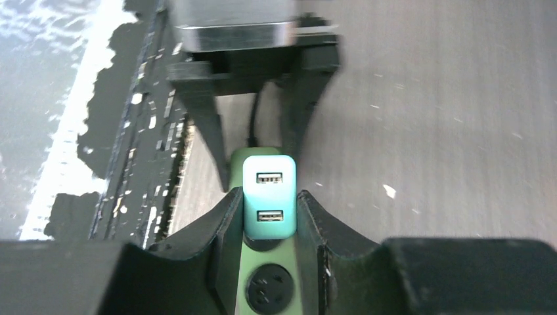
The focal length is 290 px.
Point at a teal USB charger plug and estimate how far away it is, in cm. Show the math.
Position in the image: (269, 170)
Edge pixels: (269, 155), (270, 239)
Apparent size = √((270 − 269)² + (239 − 155)²) = 84 px
True size ≈ 3.9 cm
Distance = focal length × true size / apparent size = 290 × 3.9 / 84 = 13.5 cm
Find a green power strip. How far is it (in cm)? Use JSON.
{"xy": [281, 255], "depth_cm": 21.6}
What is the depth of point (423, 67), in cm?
28.2
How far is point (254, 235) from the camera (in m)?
0.13
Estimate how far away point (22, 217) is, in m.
0.26
